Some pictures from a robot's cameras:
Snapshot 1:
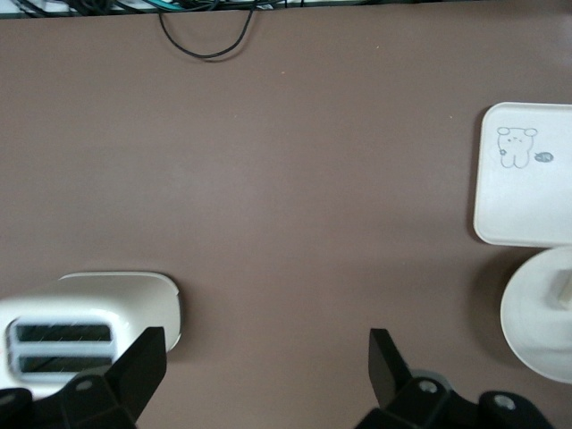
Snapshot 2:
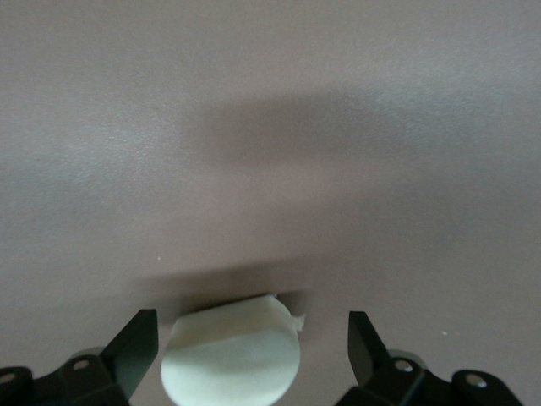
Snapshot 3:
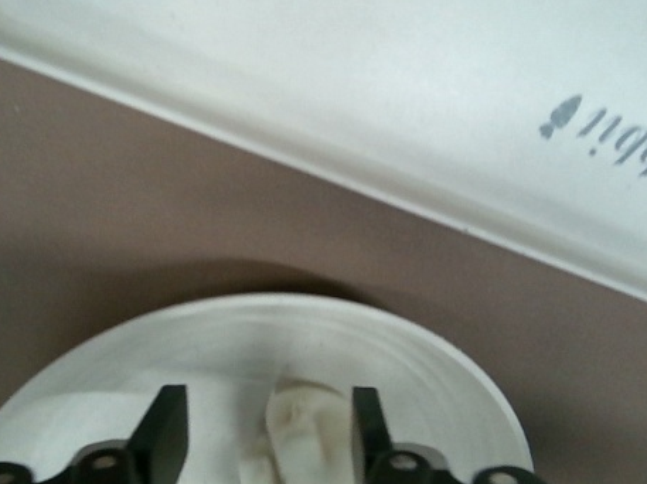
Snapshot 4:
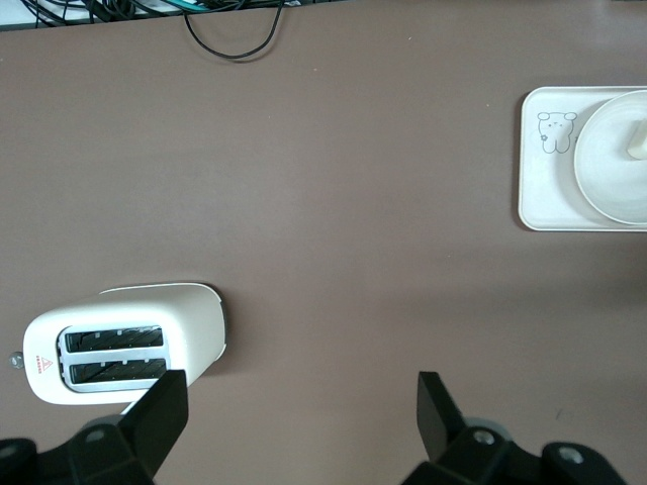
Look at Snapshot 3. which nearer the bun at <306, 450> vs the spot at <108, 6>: spot at <108, 6>
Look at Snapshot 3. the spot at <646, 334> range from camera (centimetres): 21.6
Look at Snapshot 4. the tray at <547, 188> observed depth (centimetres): 61.0
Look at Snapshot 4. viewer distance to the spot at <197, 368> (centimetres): 53.4
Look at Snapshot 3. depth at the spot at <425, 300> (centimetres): 19.5
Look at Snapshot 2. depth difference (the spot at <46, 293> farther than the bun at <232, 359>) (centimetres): 2.5
